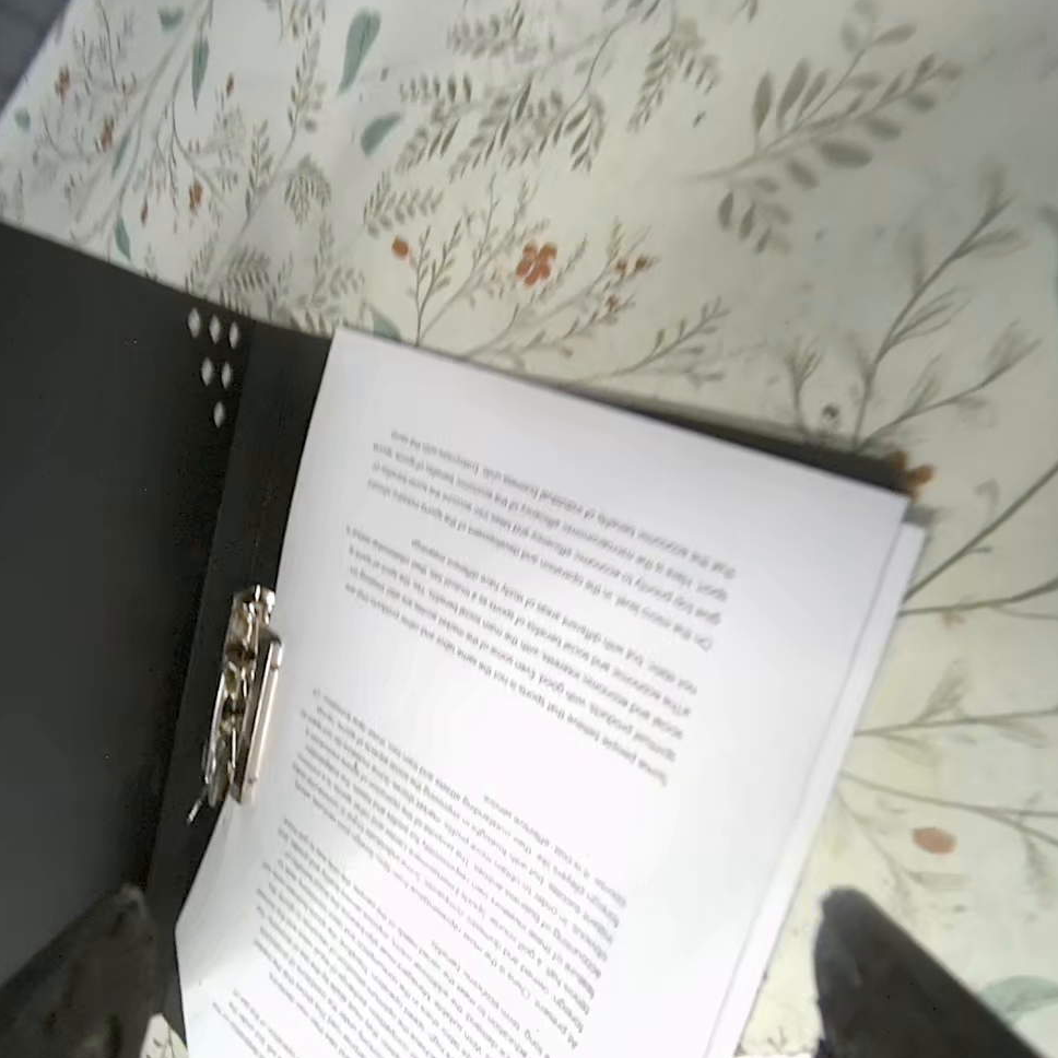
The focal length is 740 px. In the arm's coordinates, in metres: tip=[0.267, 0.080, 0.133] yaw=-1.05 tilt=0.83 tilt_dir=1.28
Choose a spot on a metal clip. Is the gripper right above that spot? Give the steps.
Metal clip: pixel (234, 751)
Where the gripper would land: (765, 759)
Offset right in the picture: about -0.224 m
Offset up in the picture: about -0.023 m
Picture right, in the arm's axes = (cos(yaw), sin(yaw)) = (cos(-1.05), sin(-1.05)) = (0.498, -0.867)
Picture up, in the arm's axes = (-sin(yaw), cos(yaw)) = (0.867, 0.498)
Move = offset right * picture right + offset up * picture up = -0.224 * (0.498, -0.867) + (-0.023) * (0.867, 0.498) = (-0.131, 0.183) m
Goal = tip + move = (0.267, 0.080) + (-0.131, 0.183) = (0.136, 0.263) m
Length of the move = sqrt((-0.131)^2 + 0.183^2) = 0.225 m
Lined up (within 0.02 m)? 0.225 >= 0.02, so no
